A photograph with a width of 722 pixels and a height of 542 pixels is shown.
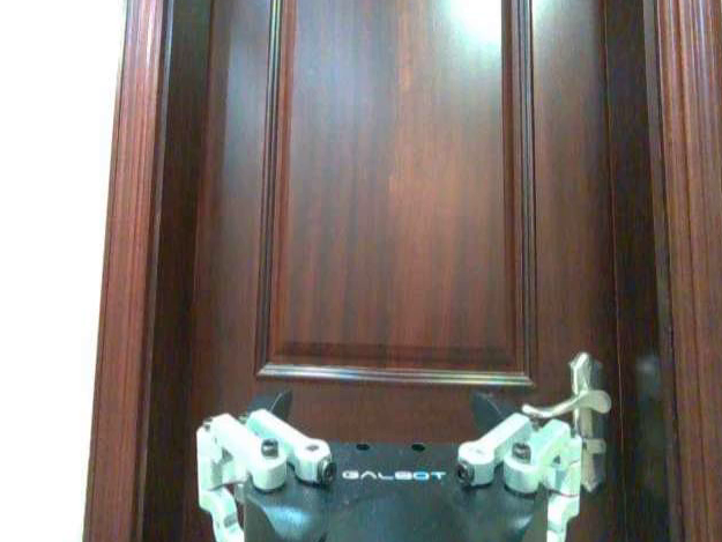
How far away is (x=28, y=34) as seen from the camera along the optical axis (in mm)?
649

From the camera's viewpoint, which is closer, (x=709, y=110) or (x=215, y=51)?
(x=709, y=110)

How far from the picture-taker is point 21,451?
550 mm

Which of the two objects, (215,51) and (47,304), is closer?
(47,304)

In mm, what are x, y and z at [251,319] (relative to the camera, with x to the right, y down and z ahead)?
(-186, 62, 638)

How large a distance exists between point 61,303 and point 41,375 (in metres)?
0.085

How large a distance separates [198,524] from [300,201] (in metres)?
0.428

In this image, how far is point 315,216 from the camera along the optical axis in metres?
0.643

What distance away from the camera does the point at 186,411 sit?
61.9 cm

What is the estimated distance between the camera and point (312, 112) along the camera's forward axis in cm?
66.3

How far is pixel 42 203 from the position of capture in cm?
60.5

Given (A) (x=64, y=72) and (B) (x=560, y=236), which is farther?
(A) (x=64, y=72)

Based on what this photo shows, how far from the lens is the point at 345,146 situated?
64.9 centimetres

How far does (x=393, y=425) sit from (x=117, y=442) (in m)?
0.399

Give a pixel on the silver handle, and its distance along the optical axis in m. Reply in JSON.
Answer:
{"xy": [585, 403], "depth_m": 0.511}

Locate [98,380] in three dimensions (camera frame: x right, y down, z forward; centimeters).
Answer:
(-37.5, 11.8, 53.5)

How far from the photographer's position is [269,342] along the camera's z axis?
2.073 feet

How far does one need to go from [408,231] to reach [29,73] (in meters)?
0.671
